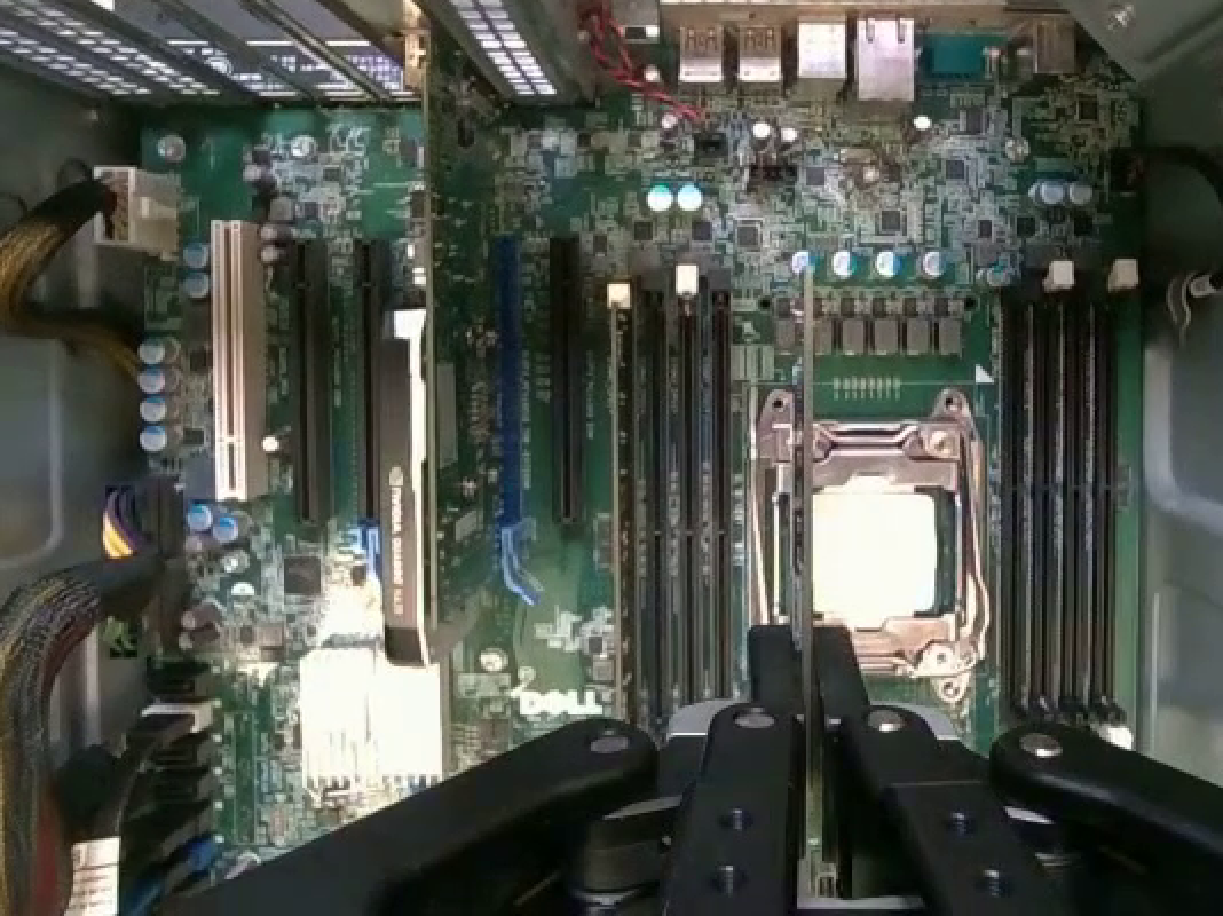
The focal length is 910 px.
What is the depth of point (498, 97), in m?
0.273
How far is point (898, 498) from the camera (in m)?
0.287
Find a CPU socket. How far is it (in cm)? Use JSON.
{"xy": [898, 482], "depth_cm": 28.7}
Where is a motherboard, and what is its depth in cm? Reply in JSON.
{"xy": [482, 353], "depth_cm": 25.8}
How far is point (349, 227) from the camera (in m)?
0.288
